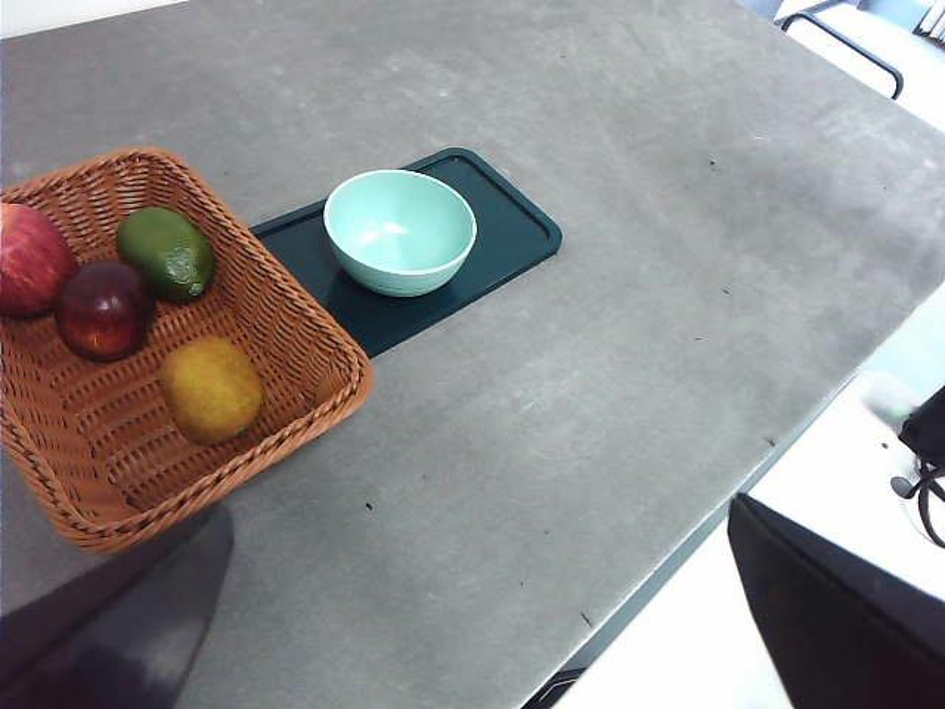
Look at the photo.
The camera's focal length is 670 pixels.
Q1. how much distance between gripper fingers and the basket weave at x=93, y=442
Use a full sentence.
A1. The Euclidean distance from the gripper fingertips to the basket weave at x=93, y=442 is 15.7 in.

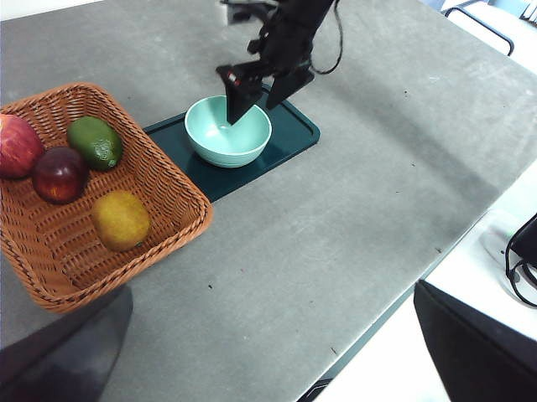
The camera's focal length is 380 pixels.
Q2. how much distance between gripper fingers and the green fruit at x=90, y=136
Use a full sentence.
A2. The Euclidean distance from the gripper fingertips to the green fruit at x=90, y=136 is 17.0 in.

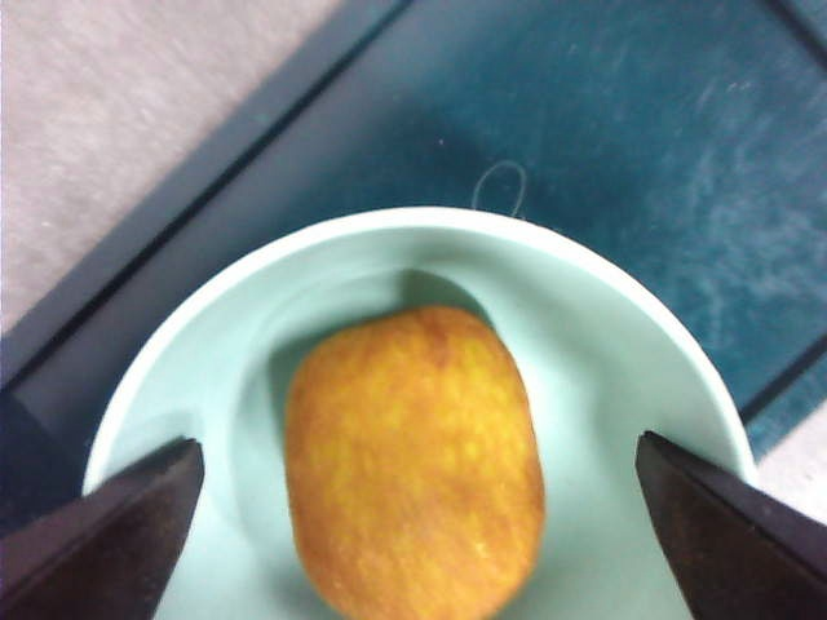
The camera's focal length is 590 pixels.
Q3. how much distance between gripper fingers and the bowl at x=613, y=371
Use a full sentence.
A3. The Euclidean distance from the gripper fingertips to the bowl at x=613, y=371 is 1.9 in.

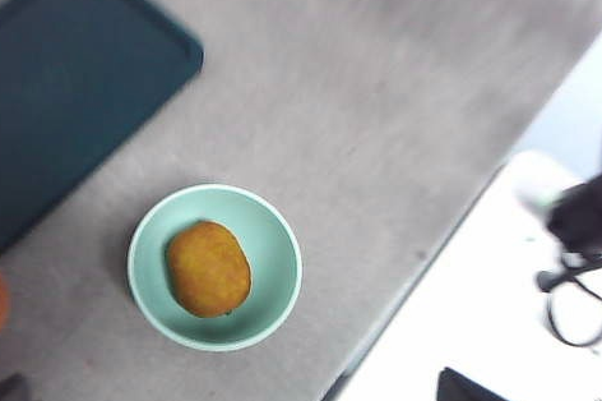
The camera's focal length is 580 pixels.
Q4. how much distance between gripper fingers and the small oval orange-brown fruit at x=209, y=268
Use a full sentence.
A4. The Euclidean distance from the gripper fingertips to the small oval orange-brown fruit at x=209, y=268 is 11.4 in.

